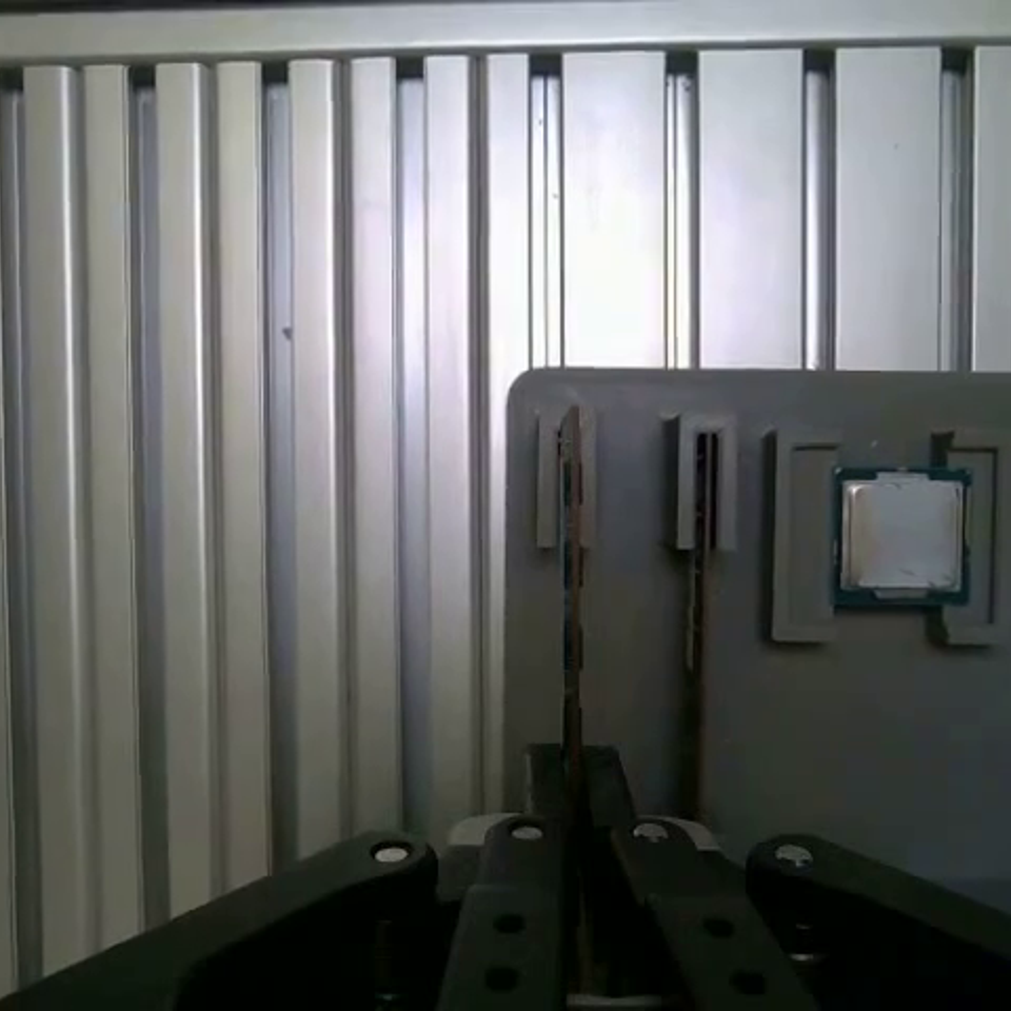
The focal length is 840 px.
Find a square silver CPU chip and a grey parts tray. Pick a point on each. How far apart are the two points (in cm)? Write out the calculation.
Square silver CPU chip: at (900, 521), depth ≈ 22.0 cm
Grey parts tray: at (910, 736), depth ≈ 23.3 cm
Difference in the image plane ≈ 6.1 cm
Depth difference = 23.3 − 22.0 = 1.3 cm
Straight-line distance = √(difference in the image plane² + depth difference²) = √(6.1² + 1.3²) = 6.2 cm
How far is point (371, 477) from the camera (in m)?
0.243
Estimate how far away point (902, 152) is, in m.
0.235
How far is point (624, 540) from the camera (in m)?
0.234
